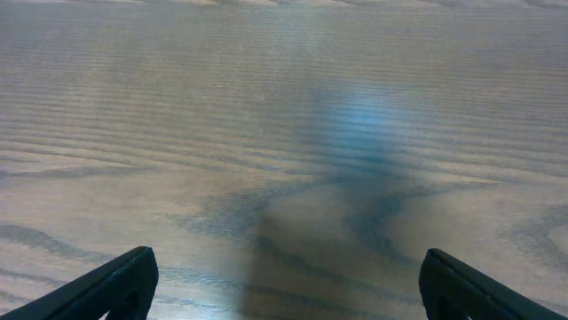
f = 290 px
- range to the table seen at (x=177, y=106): 24 centimeters
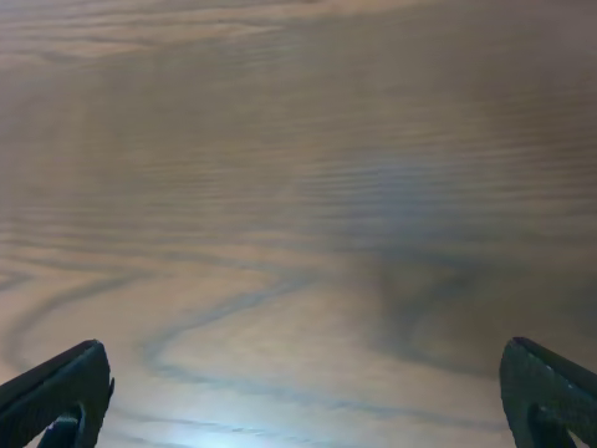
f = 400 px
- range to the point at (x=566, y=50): 23 centimeters
